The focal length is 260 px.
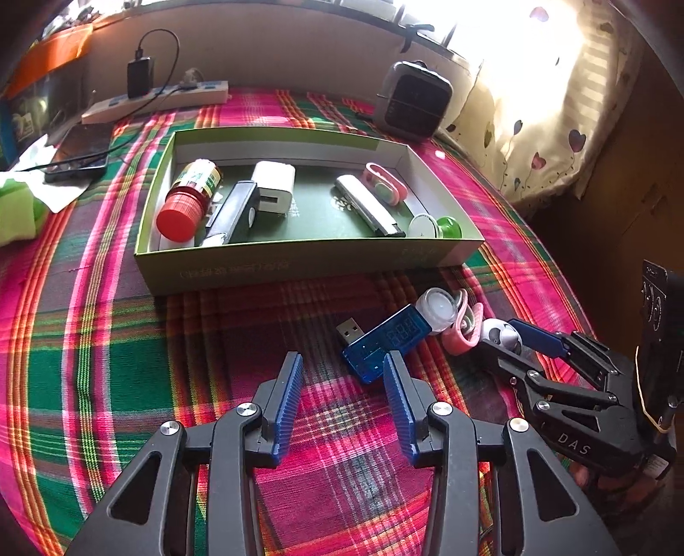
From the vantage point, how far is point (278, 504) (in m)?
0.085

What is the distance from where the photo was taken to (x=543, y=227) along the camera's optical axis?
0.751m

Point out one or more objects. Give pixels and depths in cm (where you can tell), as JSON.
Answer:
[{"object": "silver stick", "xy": [368, 205], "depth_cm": 20.3}, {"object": "pink clip", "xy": [385, 184], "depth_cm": 22.3}, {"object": "shallow green box", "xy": [299, 265], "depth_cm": 14.3}, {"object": "small grey heater", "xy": [413, 101], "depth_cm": 32.3}, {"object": "white-green spool", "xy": [436, 225]}, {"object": "small clear jar", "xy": [436, 306]}]

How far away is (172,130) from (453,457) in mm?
367

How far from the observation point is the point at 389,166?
27.3 centimetres

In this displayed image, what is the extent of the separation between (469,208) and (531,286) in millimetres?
125

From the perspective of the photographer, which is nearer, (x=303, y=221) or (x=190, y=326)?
(x=190, y=326)

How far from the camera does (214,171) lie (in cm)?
15.2

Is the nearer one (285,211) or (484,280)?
(285,211)

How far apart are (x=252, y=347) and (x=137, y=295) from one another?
0.250 feet

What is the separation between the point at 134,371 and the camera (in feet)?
0.316

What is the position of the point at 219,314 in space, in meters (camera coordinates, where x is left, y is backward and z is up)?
(0.065, -0.129, -0.013)

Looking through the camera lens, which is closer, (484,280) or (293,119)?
(484,280)

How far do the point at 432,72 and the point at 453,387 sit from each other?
44.1cm

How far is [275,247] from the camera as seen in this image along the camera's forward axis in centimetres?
12.4

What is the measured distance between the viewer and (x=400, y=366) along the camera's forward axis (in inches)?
4.05

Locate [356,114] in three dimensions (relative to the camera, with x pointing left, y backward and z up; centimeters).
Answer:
(-2.7, -39.2, 31.3)

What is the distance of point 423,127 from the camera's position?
36.1 centimetres
